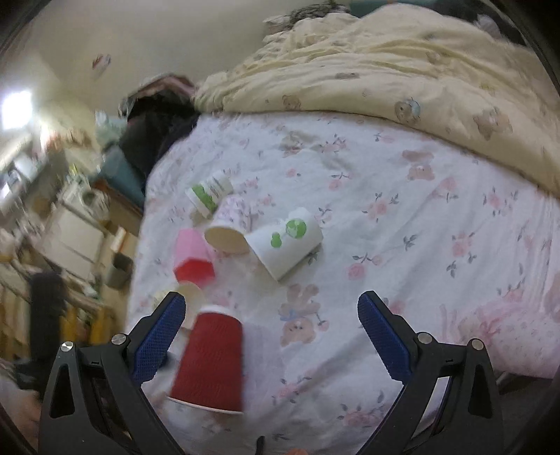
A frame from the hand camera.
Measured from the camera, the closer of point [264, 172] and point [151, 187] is point [264, 172].
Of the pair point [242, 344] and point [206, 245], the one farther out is point [206, 245].
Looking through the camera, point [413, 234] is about 21 cm away.
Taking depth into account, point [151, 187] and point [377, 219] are 66 cm apart.
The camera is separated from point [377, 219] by 25 cm.
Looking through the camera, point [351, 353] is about 18 cm away.
